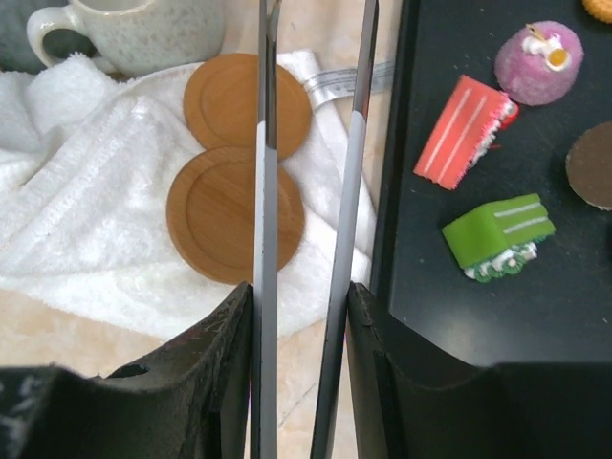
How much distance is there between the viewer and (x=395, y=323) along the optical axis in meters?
0.102

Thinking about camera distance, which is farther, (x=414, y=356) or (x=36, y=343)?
(x=36, y=343)

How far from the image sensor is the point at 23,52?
295 millimetres

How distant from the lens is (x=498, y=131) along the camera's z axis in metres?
0.298

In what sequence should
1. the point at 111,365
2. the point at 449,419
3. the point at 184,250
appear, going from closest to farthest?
the point at 449,419
the point at 184,250
the point at 111,365

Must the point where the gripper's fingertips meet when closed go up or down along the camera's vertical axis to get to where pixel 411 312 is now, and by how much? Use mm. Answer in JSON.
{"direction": "down", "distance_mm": 35}

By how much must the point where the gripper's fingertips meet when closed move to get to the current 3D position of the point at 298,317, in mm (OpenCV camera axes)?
(-4, 37, 126)

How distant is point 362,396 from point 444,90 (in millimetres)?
269

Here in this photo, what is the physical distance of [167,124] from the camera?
271 mm

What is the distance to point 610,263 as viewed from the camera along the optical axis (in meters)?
0.271

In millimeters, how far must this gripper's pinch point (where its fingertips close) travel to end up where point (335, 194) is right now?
152

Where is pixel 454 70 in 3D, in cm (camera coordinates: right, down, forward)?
(11.3, -12.1, 31.1)

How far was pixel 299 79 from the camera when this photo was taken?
0.316m

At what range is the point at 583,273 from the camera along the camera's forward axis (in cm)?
27.2

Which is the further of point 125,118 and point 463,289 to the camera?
point 463,289

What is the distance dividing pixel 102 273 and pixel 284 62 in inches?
7.97

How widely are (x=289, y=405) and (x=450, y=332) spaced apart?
0.120 meters

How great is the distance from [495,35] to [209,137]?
0.230 metres

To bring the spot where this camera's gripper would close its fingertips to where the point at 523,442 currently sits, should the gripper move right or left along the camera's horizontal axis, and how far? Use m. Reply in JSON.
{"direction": "right", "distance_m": 0.019}

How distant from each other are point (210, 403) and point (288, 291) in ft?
0.665

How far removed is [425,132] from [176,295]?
20.9 centimetres

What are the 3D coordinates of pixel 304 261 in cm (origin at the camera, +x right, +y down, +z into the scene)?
(-0.1, 2.2, 28.2)

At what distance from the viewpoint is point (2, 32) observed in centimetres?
28.0

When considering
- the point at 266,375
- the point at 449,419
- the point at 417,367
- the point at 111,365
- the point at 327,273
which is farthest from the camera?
the point at 111,365

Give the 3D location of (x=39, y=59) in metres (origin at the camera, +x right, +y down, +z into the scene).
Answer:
(-0.181, -0.115, 0.283)

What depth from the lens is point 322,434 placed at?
127 millimetres

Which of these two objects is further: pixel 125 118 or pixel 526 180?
pixel 526 180
